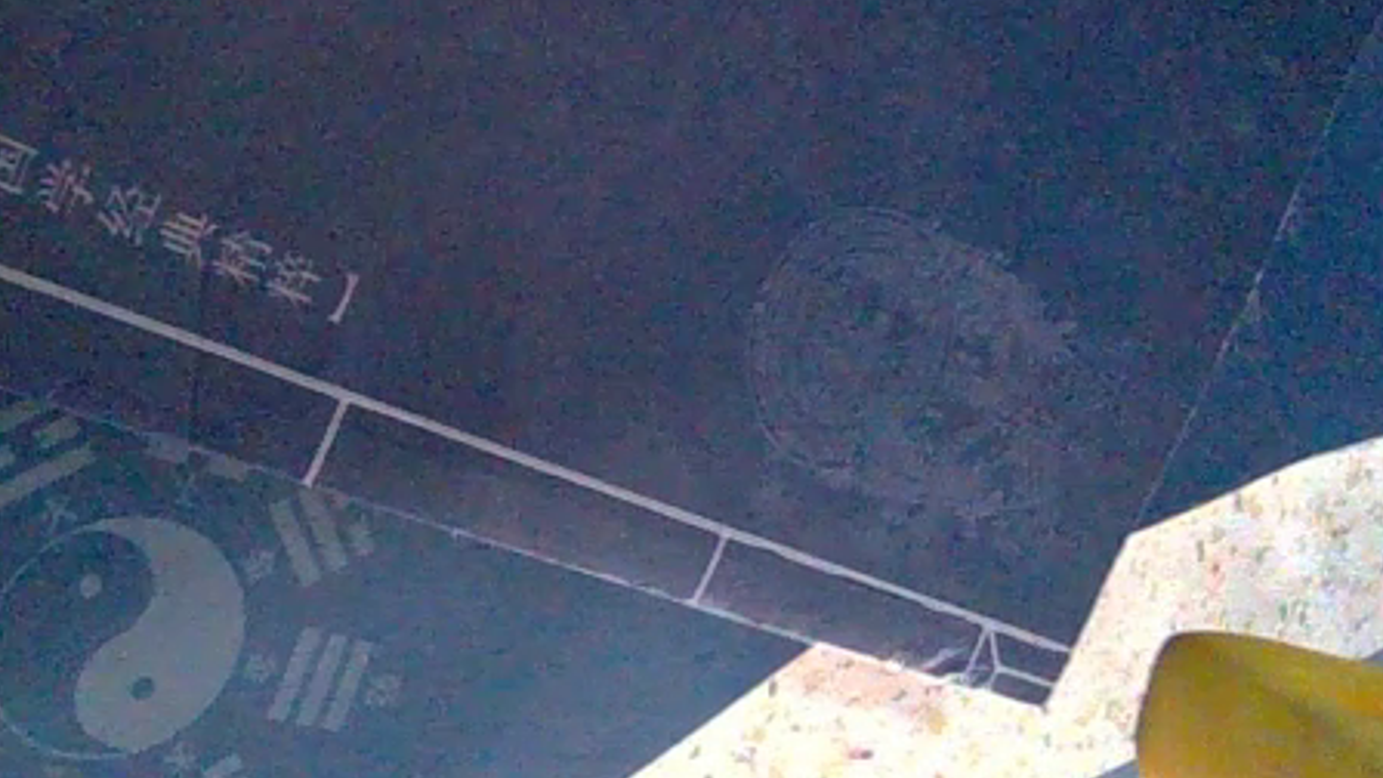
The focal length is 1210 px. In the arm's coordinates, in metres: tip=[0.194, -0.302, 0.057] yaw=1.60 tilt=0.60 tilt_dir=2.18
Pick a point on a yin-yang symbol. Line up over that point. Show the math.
Yin-yang symbol: pixel (137, 656)
Spot straight below the gripper: (372, 541)
Gap right in the picture ~ -0.023 m
Gap up in the picture ~ -0.007 m
Picture right, in the arm's axes = (cos(yaw), sin(yaw)) = (cos(1.60), sin(1.60)) = (-0.029, 1.000)
Picture up, in the arm's axes = (-sin(yaw), cos(yaw)) = (-1.000, -0.029)
Move = gap right * picture right + gap up * picture up = -0.023 * (-0.029, 1.000) + (-0.007) * (-1.000, -0.029) = (0.008, -0.023) m
Goal = tip + move = (0.194, -0.302) + (0.008, -0.023) = (0.202, -0.325) m
Distance to move = sqrt(0.008**2 + (-0.023)**2) = 0.024 m
Lined up already (within 0.02 m)? 0.024 >= 0.02, so no
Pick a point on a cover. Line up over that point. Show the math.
Cover: pixel (461, 38)
Spot straight below the gripper: (372, 541)
Gap right in the picture ~ 0.006 m
Gap up in the picture ~ 0.050 m
Picture right, in the arm's axes = (cos(yaw), sin(yaw)) = (cos(1.60), sin(1.60)) = (-0.029, 1.000)
Picture up, in the arm's axes = (-sin(yaw), cos(yaw)) = (-1.000, -0.029)
Move = gap right * picture right + gap up * picture up = 0.006 * (-0.029, 1.000) + 0.050 * (-1.000, -0.029) = (-0.050, 0.005) m
Goal = tip + move = (0.194, -0.302) + (-0.050, 0.005) = (0.144, -0.297) m
Distance to move = sqrt((-0.050)**2 + 0.005**2) = 0.050 m
Lined up already (within 0.02 m)? 0.050 >= 0.02, so no
